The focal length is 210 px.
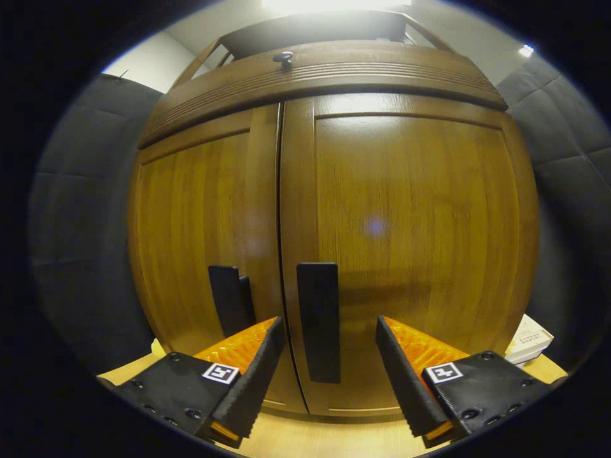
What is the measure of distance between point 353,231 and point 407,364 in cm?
11.8

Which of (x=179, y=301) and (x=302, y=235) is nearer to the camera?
(x=302, y=235)

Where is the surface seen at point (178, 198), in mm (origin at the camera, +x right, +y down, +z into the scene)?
(-150, -41, 204)

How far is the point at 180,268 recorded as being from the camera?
0.20 m

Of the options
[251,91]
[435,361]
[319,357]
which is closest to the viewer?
[435,361]

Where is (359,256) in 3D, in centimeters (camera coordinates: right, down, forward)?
(4.4, 2.5, 16.2)

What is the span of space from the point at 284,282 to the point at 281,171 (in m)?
0.11

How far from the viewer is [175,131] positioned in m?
0.21

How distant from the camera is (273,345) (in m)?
0.12

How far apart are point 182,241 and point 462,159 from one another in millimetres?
300

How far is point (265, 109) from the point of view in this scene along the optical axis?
0.18m

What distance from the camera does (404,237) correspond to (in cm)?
15.2

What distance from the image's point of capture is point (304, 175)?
0.558 ft

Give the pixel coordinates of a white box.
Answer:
(529, 340)

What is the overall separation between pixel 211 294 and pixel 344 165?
0.20 meters

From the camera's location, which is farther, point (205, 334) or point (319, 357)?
point (205, 334)

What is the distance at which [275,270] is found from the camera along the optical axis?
17.7 cm

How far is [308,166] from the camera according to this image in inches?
6.66
